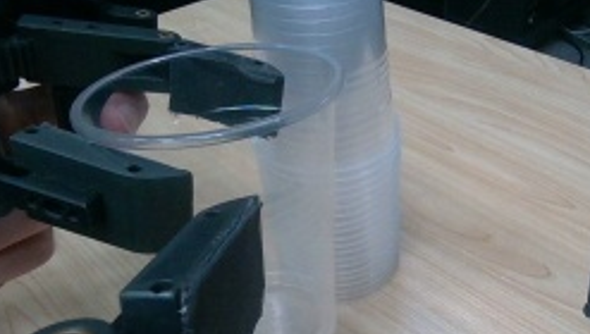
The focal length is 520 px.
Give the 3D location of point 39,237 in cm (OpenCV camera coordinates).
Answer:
(-9.9, 2.8, 21.9)

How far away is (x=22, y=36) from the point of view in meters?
0.183

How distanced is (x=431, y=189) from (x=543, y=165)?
87 mm

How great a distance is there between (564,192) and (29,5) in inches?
12.22

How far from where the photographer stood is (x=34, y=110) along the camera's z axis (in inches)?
8.15

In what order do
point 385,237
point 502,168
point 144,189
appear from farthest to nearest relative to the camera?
point 502,168
point 385,237
point 144,189

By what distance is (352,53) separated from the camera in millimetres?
204

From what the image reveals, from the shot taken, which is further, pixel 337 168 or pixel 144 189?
pixel 337 168

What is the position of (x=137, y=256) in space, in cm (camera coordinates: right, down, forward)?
(-9.3, 5.5, 32.7)

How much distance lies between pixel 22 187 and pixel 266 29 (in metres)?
0.111

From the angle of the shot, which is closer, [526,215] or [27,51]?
[27,51]

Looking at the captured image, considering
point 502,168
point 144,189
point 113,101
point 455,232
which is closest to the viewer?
point 144,189

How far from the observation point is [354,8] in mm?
197

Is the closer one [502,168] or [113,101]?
[113,101]

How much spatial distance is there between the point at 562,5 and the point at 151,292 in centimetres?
202.1

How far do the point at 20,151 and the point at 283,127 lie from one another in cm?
5.9

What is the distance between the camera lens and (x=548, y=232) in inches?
11.91

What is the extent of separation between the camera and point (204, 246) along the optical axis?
83mm

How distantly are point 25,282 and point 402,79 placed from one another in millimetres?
329

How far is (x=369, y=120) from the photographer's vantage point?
220 mm

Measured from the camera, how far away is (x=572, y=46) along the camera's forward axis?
177.1 cm

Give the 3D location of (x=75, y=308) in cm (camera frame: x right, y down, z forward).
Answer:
(-11.9, 7.9, 30.0)

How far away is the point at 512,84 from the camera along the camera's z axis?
17.62 inches
